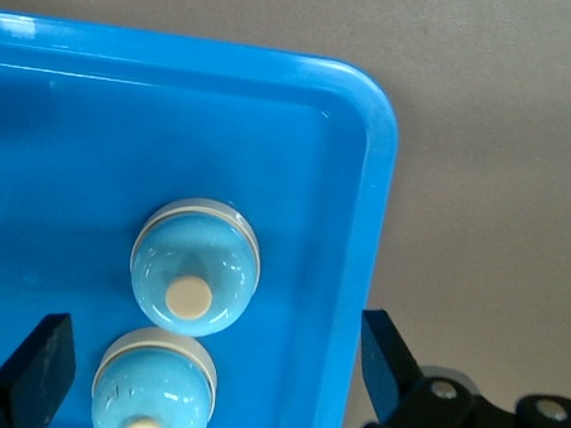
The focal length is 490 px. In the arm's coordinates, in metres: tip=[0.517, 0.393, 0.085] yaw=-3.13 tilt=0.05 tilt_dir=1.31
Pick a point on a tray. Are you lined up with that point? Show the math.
Tray: pixel (87, 126)
Going straight down, the gripper lands at: (225, 256)
Offset right in the picture ≈ -0.068 m
Offset up in the picture ≈ 0.055 m
Picture right, in the arm's axes = (cos(yaw), sin(yaw)) = (cos(-3.13), sin(-3.13)) = (-1.000, -0.012)
Picture up, in the arm's axes = (-sin(yaw), cos(yaw)) = (0.012, -1.000)
Move = offset right × picture right + offset up × picture up = -0.068 × (-1.000, -0.012) + 0.055 × (0.012, -1.000) = (0.069, -0.054) m
New position = tip + move = (0.517, 0.393) + (0.069, -0.054) = (0.586, 0.339) m
Distance to move = √(0.069² + (-0.054)²) = 0.088 m
Lined up (within 0.02 m)? 0.088 ≥ 0.02, so no
